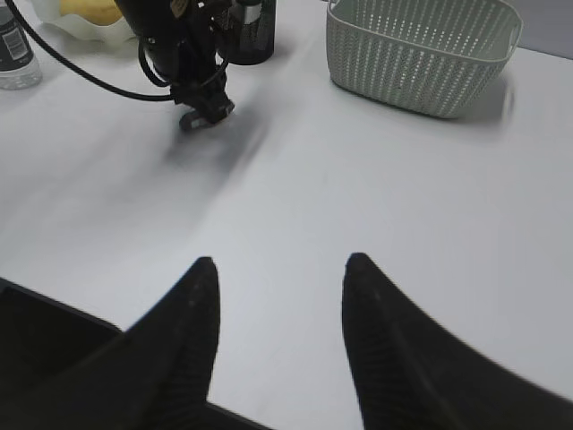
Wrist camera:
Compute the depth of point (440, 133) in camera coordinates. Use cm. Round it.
48
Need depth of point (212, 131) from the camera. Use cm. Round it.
47
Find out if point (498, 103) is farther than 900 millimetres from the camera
No.
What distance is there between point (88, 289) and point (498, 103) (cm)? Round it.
48
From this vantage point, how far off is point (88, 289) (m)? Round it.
0.35
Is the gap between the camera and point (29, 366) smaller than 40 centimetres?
Yes.
